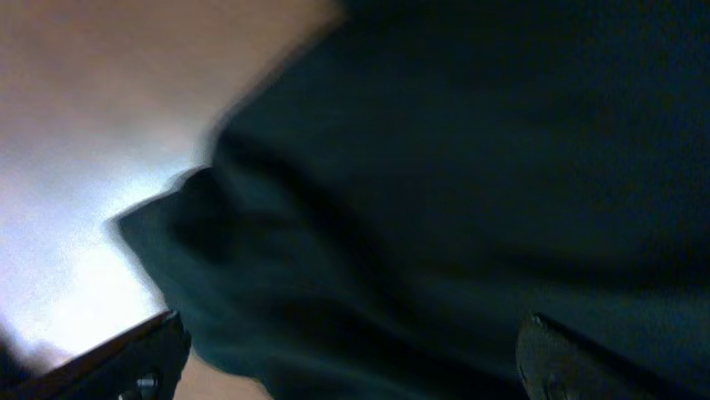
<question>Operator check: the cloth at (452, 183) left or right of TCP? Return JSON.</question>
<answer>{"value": "right"}</answer>
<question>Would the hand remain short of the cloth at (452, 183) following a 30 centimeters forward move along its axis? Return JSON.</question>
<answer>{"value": false}</answer>
